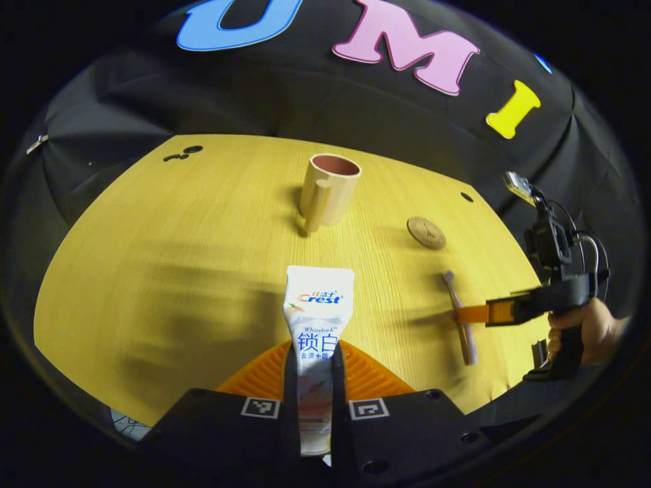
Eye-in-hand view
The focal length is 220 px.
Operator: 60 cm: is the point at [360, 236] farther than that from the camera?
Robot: Nope.
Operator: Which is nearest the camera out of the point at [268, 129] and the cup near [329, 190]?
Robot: The cup near [329, 190].
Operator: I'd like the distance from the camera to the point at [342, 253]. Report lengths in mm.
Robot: Around 306 mm.
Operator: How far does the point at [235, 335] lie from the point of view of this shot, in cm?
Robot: Around 19.1 cm.
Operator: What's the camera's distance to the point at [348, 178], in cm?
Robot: Around 27.0 cm.
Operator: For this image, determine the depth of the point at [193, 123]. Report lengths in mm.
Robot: Around 438 mm.
